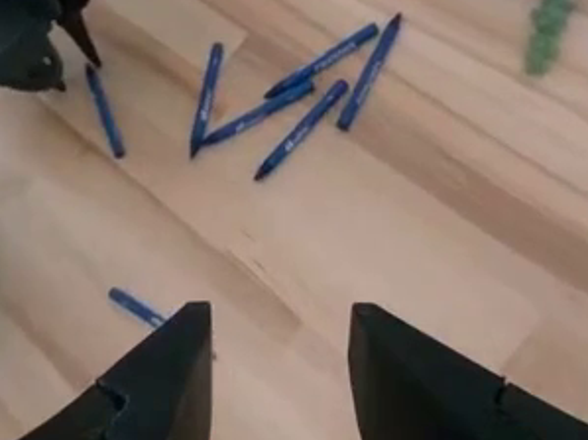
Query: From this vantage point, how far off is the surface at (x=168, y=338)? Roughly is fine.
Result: It's roughly 9 centimetres from the lens.
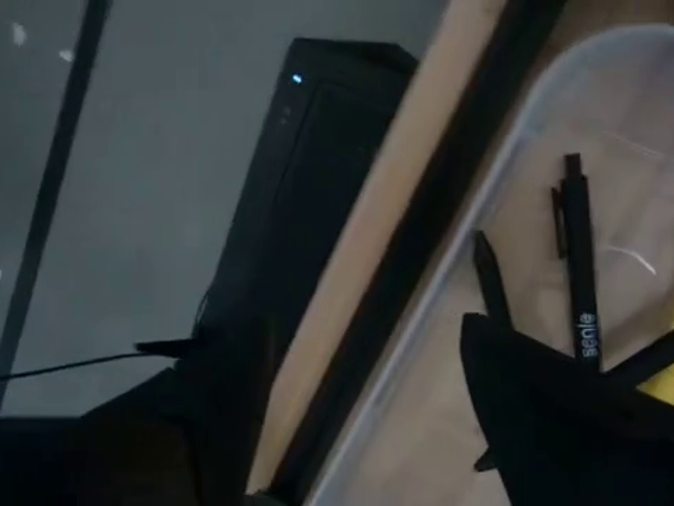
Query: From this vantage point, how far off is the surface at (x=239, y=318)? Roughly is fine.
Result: It's roughly 55 centimetres from the lens.
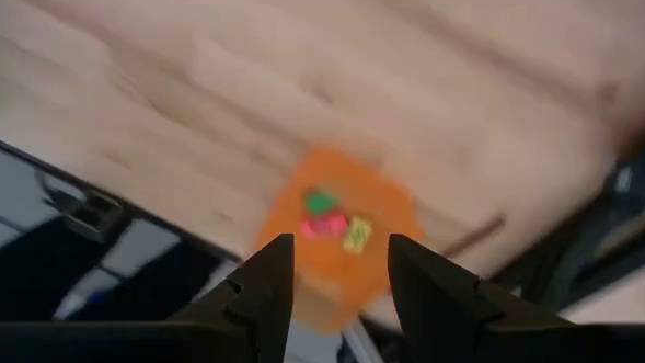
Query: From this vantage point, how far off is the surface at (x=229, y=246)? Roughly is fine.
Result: It's roughly 43 centimetres from the lens.
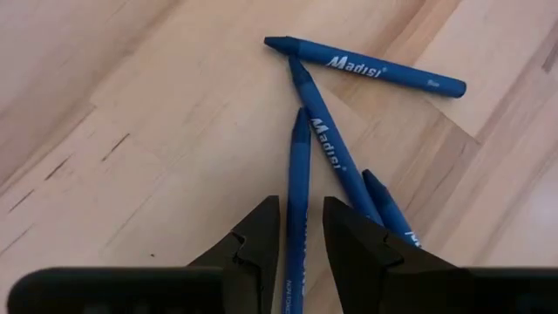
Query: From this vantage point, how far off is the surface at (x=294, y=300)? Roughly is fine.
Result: It's roughly 10 centimetres from the lens.
